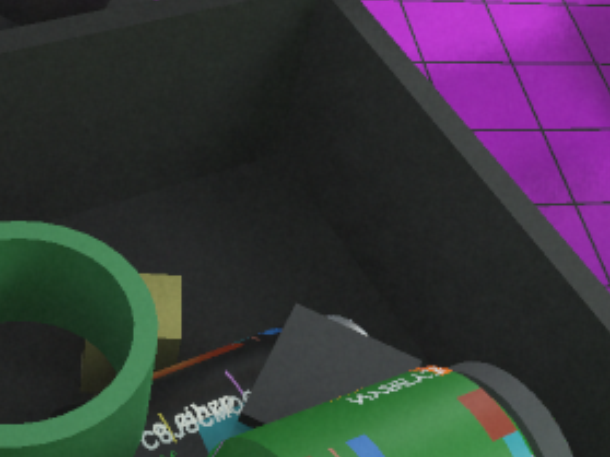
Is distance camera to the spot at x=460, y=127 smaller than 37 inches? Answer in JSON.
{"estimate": true}
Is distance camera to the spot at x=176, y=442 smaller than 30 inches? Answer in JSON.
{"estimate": true}
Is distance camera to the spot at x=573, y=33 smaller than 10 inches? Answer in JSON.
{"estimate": false}
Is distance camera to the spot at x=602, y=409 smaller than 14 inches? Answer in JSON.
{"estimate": false}
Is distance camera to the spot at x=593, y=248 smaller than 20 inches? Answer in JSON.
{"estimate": false}
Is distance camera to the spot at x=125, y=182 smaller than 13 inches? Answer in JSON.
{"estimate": false}
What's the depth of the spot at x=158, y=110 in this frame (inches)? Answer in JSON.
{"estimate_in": 24}
